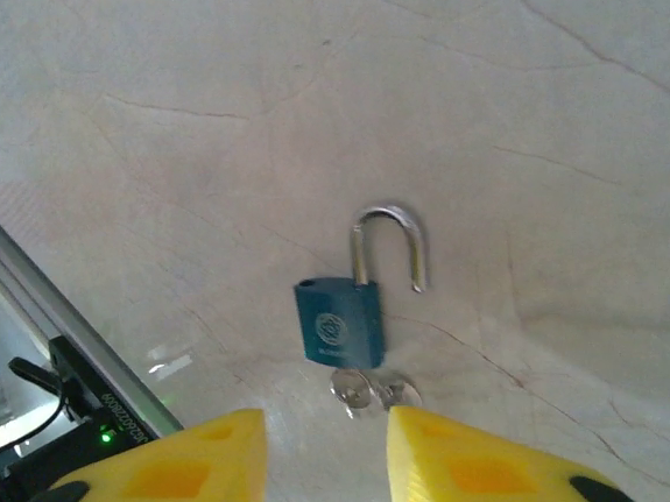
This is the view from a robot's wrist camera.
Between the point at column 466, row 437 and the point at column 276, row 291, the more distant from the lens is the point at column 276, row 291.
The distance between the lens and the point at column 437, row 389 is 12.7 centimeters.
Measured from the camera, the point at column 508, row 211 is 10.1 centimeters away.
